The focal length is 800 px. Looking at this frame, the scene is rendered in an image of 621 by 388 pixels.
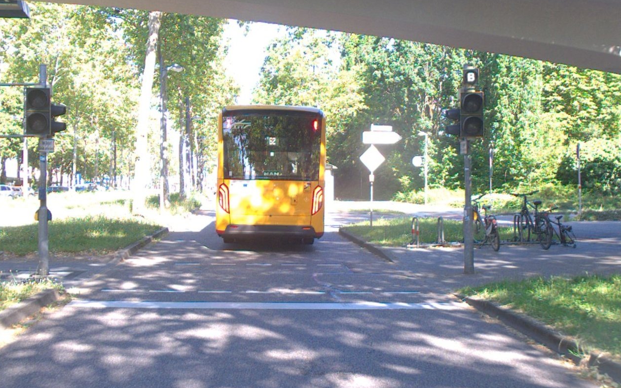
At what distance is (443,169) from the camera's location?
55.3 meters

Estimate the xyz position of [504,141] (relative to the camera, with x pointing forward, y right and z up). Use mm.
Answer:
(49911, 12021, 3121)

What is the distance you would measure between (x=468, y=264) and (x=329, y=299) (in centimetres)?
382

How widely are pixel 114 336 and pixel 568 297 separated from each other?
5.33 metres

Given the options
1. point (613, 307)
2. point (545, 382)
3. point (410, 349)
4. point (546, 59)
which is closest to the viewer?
point (545, 382)

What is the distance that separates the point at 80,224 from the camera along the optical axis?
2385 centimetres

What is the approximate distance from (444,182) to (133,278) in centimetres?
4465

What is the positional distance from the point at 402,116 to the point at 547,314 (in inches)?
1963

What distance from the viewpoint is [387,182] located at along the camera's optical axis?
6815 centimetres

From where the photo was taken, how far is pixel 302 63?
193 feet

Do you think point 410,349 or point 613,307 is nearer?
point 410,349

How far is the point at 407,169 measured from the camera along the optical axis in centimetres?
6134

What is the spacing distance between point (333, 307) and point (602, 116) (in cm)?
5048

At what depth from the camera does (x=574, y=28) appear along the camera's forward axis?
16.1m

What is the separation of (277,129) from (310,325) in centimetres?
932

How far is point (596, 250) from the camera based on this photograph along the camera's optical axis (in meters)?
16.6

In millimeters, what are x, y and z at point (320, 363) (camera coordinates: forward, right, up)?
(7156, 87, -1443)

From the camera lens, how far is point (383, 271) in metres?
14.7

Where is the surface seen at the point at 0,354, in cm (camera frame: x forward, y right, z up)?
(709, -279, -138)

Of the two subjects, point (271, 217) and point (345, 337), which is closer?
point (345, 337)

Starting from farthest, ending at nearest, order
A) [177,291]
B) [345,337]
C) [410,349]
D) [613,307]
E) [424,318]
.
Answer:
[177,291] → [424,318] → [613,307] → [345,337] → [410,349]

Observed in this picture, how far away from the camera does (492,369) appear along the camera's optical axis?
22.9ft

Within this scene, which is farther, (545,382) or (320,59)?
(320,59)
